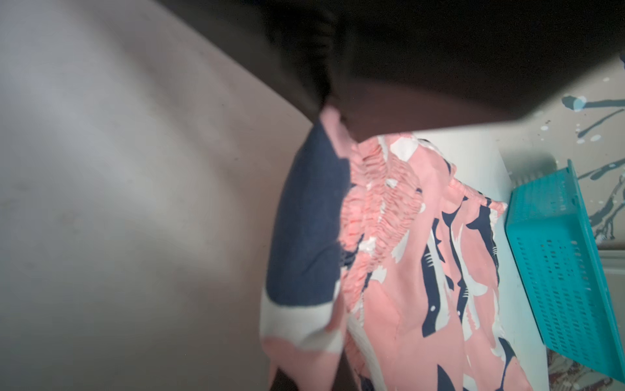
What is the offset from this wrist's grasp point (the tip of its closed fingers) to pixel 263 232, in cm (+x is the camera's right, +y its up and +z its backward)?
(-2.5, 3.2, -1.7)

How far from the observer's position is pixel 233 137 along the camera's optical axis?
10.7 cm

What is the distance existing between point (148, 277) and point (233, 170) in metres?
0.05

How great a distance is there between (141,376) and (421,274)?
6.20 inches

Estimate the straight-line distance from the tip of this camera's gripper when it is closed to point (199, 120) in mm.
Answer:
96

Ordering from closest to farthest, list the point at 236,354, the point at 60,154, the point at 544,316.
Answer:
the point at 60,154 → the point at 236,354 → the point at 544,316

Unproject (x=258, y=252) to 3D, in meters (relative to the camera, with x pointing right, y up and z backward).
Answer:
(-0.027, -0.027, -0.109)

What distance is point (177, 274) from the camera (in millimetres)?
87

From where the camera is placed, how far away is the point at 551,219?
0.35m

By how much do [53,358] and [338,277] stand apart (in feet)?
0.29

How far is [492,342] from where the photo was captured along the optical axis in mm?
232

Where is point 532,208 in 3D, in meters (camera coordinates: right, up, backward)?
(0.402, -0.025, -0.398)

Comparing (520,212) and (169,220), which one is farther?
(520,212)

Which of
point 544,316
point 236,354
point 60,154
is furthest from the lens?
point 544,316

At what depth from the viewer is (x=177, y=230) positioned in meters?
0.09

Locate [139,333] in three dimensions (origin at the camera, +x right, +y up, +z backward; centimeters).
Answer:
(-6.2, -4.6, -7.8)

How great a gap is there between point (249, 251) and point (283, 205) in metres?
0.06

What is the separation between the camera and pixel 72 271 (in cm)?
6.9

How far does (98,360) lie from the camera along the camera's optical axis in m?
0.07

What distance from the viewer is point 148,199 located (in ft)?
0.27

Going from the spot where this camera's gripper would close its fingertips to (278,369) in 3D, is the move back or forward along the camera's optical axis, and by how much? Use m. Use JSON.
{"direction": "back", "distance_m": 0.036}

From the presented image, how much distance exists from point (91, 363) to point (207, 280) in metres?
0.04

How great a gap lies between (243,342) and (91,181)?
0.276 ft

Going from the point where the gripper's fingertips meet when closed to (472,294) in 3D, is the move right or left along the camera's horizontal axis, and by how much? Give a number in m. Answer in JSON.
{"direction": "right", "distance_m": 0.166}

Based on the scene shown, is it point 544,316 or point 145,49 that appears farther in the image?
point 544,316

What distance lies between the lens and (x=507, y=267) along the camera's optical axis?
1.273 feet

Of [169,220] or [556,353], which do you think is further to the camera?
[556,353]
